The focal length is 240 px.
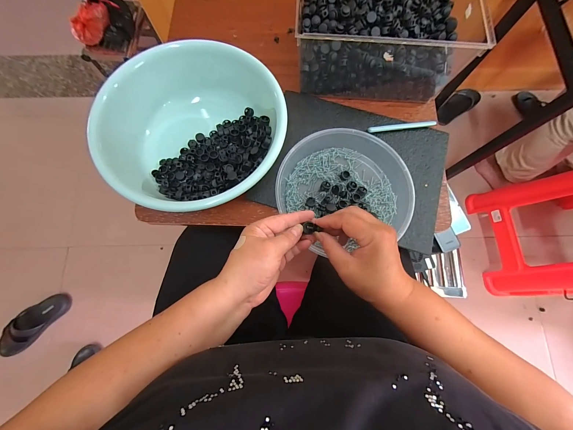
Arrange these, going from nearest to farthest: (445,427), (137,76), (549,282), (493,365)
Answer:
1. (445,427)
2. (493,365)
3. (137,76)
4. (549,282)

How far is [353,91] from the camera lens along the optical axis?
50.8 cm

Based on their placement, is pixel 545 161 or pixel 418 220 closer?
pixel 418 220

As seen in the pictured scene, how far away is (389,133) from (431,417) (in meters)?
0.461

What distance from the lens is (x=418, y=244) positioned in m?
0.429

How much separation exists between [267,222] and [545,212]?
4.575 ft

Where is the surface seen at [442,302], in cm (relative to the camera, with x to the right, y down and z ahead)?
(17.2, 9.7, 26.8)

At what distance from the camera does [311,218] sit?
0.314 m

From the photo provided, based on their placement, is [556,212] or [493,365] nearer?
[493,365]

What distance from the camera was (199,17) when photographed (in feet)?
1.971

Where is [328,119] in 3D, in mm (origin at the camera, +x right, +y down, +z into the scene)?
(86, -199, 504)

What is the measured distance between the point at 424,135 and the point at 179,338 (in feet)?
1.771

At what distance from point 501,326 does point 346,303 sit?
91.4cm

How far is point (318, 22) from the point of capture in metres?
0.473

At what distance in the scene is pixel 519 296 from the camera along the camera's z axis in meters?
0.930

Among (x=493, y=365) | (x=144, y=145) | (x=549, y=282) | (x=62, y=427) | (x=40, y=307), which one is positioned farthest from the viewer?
(x=40, y=307)

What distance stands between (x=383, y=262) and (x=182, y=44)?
0.445 m

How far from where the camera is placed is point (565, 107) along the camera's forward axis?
66.9 centimetres

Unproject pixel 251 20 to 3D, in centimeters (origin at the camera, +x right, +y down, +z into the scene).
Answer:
(-8.8, -48.2, 60.2)

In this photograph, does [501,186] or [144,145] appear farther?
[501,186]

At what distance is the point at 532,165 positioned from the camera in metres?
0.857

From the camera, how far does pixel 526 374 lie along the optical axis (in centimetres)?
24.0

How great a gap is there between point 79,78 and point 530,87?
260.1 cm
